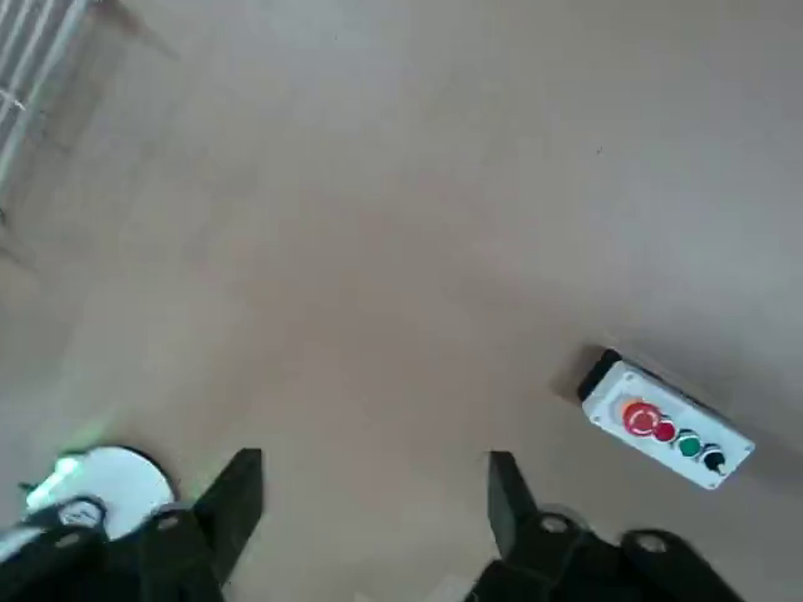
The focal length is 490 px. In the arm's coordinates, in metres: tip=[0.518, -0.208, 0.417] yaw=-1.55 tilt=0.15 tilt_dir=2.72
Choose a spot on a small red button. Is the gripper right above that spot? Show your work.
Small red button: at (643, 417)
Spot straight below the gripper: (426, 255)
Offset right in the image ≈ 0.230 m
Offset up in the image ≈ -0.153 m
Image right, in the arm's axes = (cos(yaw), sin(yaw)) = (cos(-1.55), sin(-1.55)) = (0.021, -1.000)
Image up, in the arm's axes = (-sin(yaw), cos(yaw)) = (1.000, 0.021)
Move = offset right × image right + offset up × image up = 0.230 × (0.021, -1.000) + (-0.153) × (1.000, 0.021) = (-0.148, -0.233) m
Goal = tip + move = (0.518, -0.208) + (-0.148, -0.233) = (0.370, -0.441) m
Length of the move = √((-0.148)² + (-0.233)²) = 0.276 m
Lined up (within 0.02 m)? 0.276 ≥ 0.02, so no
